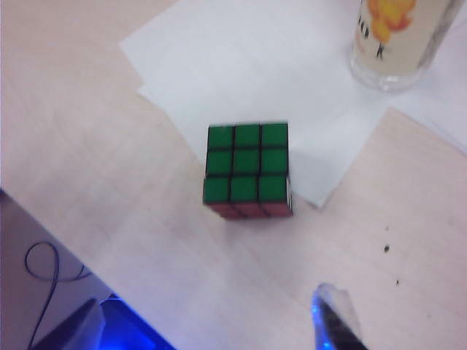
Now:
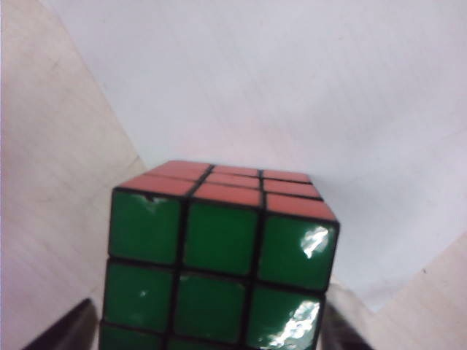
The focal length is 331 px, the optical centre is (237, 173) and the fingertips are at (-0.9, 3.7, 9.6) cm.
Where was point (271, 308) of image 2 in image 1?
[268, 155]
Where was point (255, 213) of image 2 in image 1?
[256, 125]
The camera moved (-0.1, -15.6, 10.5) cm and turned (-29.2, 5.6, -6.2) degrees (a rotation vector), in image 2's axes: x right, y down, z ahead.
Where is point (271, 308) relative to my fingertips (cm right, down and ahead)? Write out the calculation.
In image 1: (268, 155)
Lens distortion: small
Corrected for the turn = (268, 155) rotated by (29.2, -5.6, 6.2) degrees = (250, -33)
Disparity in y = -33 - 308 = -341 px
Pixels from centre = -33 - 173 = -206 px
Depth = (focal length * move down - pixels from centre * move ahead) / disparity = (331 * (-15.6) - (-206) * 10.5) / (-341) = (-5163.6 - (-2163)) / (-341) = -3000.6 / (-341) = 8.8 cm
Right of the camera = (x - centre x) * depth / focal length = (271 - 237) * 8.8 / 331 = 0.9 cm
Down from the camera = (y - centre y) * depth / focal length = (308 - 173) * 8.8 / 331 = 3.6 cm
Offset = (right, down, depth) - fingertips = (0.9, 3.6, 8.8) - (-0.9, 3.7, 9.6) = (1.8, -0.1, -0.8) cm
Would the fingertips close on that exact spot? yes
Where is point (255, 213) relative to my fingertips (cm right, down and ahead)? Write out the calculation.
In image 1: (256, 125)
Lens distortion: small
Corrected for the turn = (256, 125) rotated by (29.2, -5.6, 6.2) degrees = (241, -79)
Disparity in y = -79 - 213 = -292 px
Pixels from centre = -79 - 173 = -252 px
Depth = (focal length * move down - pixels from centre * move ahead) / disparity = (331 * (-15.6) - (-252) * 10.5) / (-292) = (-5163.6 - (-2646)) / (-292) = -2517.6 / (-292) = 8.6 cm
Right of the camera = (x - centre x) * depth / focal length = (255 - 237) * 8.6 / 331 = 0.5 cm
Down from the camera = (y - centre y) * depth / focal length = (213 - 173) * 8.6 / 331 = 1.0 cm
Offset = (right, down, depth) - fingertips = (0.5, 1.0, 8.6) - (-0.9, 3.7, 9.6) = (1.4, -2.7, -1.0) cm
Would the fingertips close on that exact spot? no
